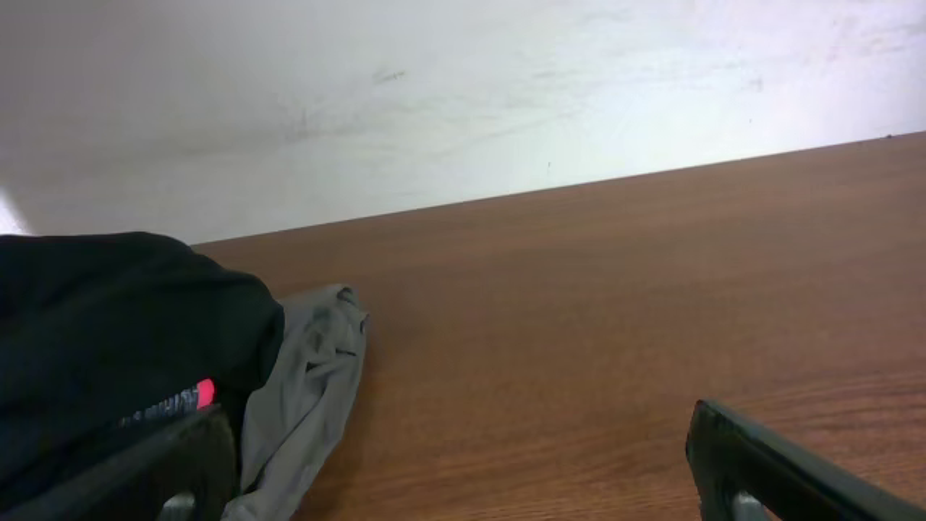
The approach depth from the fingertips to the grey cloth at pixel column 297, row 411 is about 5.7 in.
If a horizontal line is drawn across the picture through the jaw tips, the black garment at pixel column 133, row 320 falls above it.
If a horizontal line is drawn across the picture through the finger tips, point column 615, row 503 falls below it.
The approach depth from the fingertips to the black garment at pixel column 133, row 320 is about 4.9 in.
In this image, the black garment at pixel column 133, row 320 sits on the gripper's left.
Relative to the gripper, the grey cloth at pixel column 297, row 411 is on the left.
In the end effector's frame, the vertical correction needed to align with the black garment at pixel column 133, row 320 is 2.2 in down.
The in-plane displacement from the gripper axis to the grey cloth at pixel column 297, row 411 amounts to 4.0 in left and 5.4 in down.
